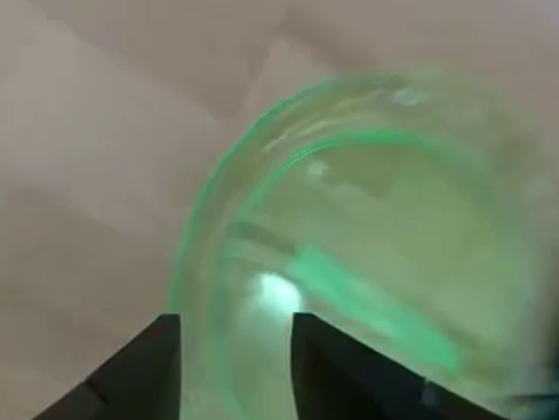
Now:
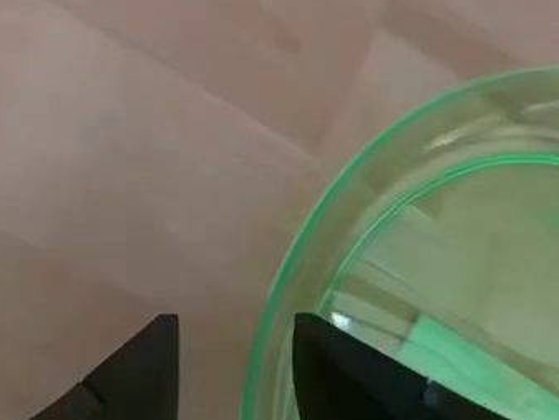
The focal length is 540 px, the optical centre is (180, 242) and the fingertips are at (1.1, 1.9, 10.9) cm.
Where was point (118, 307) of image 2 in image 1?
[91, 231]
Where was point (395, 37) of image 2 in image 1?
[287, 42]
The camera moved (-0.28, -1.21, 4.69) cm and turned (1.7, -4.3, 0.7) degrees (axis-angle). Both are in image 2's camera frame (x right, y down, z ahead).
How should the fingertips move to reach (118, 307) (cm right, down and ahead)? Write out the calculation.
Match in image 1: (91, 231)
Lens distortion: small
Without the rotation = (91, 231) rotated by (-1.7, 4.3, -0.7) degrees = (132, 248)
Disparity in y = 248 − 307 = -59 px
Pixels from centre = 248 − 242 = 6 px
Depth = (focal length × move down − pixels from centre × move ahead) ÷ disparity = (540 × (-1.21) − 6 × 4.69) ÷ (-59) = (-653.4 − 28.14) ÷ (-59) = -681.54 ÷ (-59) = 11.6 cm
Right of the camera = (x − centre x) × depth ÷ focal length = (118 − 180) × 11.6 ÷ 540 = -1.3 cm
Down from the camera = (y − centre y) × depth ÷ focal length = (307 − 242) × 11.6 ÷ 540 = 1.4 cm
Offset = (right, down, depth) − fingertips = (-1.3, 1.4, 11.6) − (1.1, 1.9, 10.9) = (-2.4, -0.5, 0.7) cm
If I closed now, would that point be between the fingertips? maybe
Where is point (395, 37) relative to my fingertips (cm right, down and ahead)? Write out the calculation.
Match in image 1: (287, 42)
Lens distortion: small
Without the rotation = (287, 42) rotated by (-1.7, 4.3, -0.7) degrees = (326, 55)
Disparity in x = 326 − 395 = -69 px
Pixels from centre = 326 − 180 = 146 px
Depth = (focal length × move right − pixels from centre × move ahead) ÷ disparity = (540 × (-0.28) − 146 × 4.69) ÷ (-69) = (-151.2 − 684.74) ÷ (-69) = -835.94 ÷ (-69) = 12.1 cm
Right of the camera = (x − centre x) × depth ÷ focal length = (395 − 180) × 12.1 ÷ 540 = 4.8 cm
Down from the camera = (y − centre y) × depth ÷ focal length = (37 − 242) × 12.1 ÷ 540 = -4.6 cm
Offset = (right, down, depth) − fingertips = (4.8, -4.6, 12.1) − (1.1, 1.9, 10.9) = (3.7, -6.5, 1.2) cm
If I closed now, would that point be between the fingertips? no
